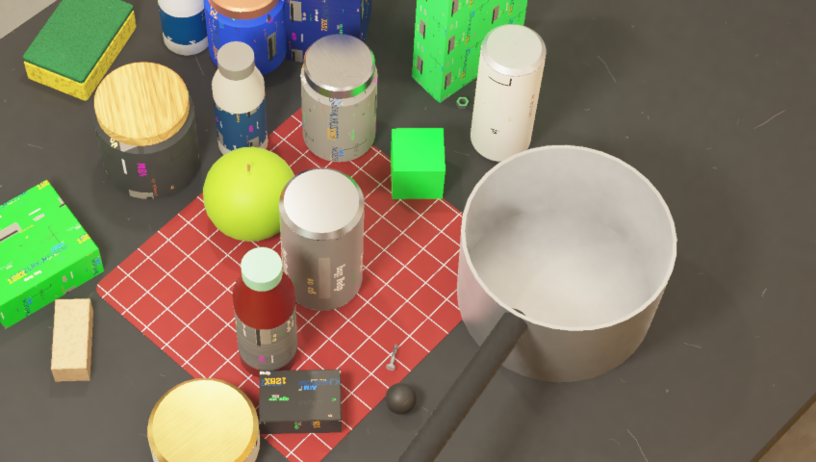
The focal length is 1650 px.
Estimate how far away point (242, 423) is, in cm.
126.8
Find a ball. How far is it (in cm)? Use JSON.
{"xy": [400, 398], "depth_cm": 129.7}
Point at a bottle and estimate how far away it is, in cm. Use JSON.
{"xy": [239, 99], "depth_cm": 135.6}
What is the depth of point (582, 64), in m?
1.503
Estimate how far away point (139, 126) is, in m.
1.335
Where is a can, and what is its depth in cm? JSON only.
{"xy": [507, 90], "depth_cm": 134.9}
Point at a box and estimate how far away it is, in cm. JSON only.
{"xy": [299, 401], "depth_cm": 129.0}
